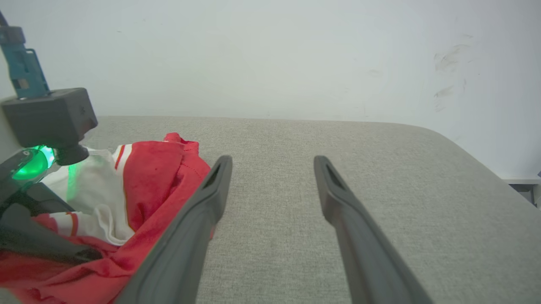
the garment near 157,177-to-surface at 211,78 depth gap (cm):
37
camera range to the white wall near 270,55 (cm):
52
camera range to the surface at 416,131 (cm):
41
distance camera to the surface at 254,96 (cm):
57
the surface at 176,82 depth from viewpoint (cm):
56
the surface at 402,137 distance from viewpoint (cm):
37
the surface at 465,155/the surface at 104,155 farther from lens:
surface at 465,155
